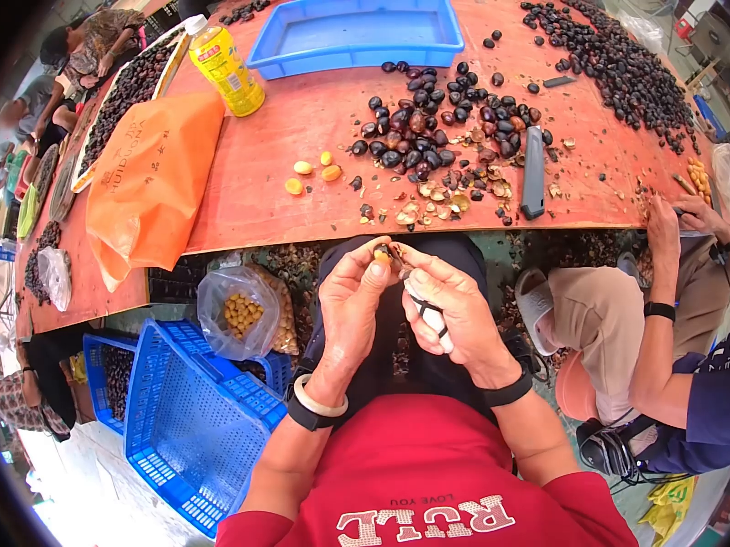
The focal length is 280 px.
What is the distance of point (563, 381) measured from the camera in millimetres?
639

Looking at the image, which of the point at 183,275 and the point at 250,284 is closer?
the point at 250,284

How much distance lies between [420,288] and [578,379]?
0.689 m

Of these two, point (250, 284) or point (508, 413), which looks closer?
point (508, 413)

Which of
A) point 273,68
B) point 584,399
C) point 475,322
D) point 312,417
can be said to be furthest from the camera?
point 584,399

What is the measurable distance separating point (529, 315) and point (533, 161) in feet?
1.572

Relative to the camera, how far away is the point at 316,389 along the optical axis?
276 mm

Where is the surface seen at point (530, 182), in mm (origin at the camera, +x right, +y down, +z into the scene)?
(225, -125, 321)

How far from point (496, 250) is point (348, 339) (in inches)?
23.98

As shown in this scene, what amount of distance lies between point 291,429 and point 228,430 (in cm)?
47.0

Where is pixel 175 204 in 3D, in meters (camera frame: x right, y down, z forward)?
(-0.295, -0.103, 0.350)

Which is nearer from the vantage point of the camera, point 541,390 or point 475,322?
point 475,322

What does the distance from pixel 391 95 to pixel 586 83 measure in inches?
17.19

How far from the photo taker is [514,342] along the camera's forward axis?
0.281 meters

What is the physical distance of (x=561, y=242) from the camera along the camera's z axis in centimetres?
67.7

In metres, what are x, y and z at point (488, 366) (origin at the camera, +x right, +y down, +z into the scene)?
(0.121, 0.094, 0.249)

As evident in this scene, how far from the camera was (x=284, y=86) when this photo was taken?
1.309ft

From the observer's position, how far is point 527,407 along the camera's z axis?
24.8cm

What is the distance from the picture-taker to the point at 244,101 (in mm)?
366

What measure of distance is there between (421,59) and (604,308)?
473 millimetres

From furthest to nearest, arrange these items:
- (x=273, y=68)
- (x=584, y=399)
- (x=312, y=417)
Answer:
(x=584, y=399) > (x=273, y=68) > (x=312, y=417)

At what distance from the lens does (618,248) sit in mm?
663

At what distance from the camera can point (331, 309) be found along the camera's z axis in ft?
0.894
